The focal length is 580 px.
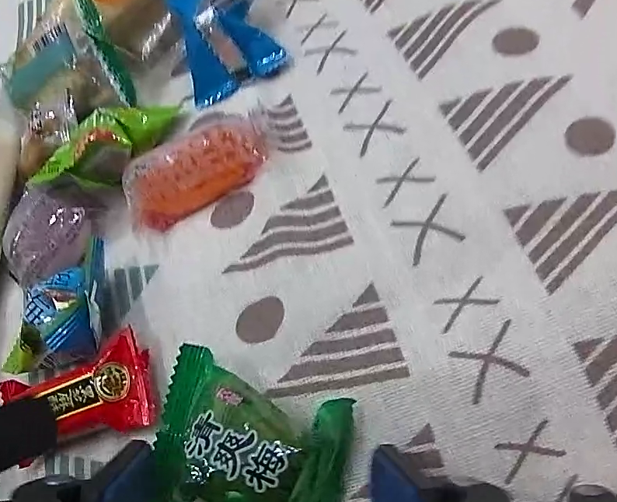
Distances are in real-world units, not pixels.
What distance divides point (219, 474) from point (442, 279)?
8.4 cm

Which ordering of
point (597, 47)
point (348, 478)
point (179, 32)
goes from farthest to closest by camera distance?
1. point (179, 32)
2. point (597, 47)
3. point (348, 478)

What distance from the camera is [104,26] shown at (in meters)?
0.235

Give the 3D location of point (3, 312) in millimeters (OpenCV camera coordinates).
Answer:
(-137, 25, 234)

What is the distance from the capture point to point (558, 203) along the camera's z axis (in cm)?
16.2

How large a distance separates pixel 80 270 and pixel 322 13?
147 millimetres

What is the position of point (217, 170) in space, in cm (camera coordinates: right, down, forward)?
(-3.2, -2.9, 20.5)

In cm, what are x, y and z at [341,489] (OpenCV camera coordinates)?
(1.0, 6.5, 15.1)

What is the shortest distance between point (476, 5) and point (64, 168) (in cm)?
17.4

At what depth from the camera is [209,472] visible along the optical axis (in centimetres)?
13.0

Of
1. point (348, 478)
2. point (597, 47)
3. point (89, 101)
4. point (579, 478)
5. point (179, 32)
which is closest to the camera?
point (579, 478)

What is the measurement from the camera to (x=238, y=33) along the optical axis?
0.228 metres

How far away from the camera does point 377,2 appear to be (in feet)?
0.744

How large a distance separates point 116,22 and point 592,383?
9.22 inches

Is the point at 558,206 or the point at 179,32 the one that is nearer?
the point at 558,206

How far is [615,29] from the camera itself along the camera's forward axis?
0.178 metres

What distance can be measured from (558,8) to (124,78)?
0.182 metres

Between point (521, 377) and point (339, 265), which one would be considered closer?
point (521, 377)

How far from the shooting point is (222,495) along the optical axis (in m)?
0.129

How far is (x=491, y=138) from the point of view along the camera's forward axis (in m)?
0.180

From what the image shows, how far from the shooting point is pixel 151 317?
203mm

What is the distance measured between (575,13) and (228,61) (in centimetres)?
13.9
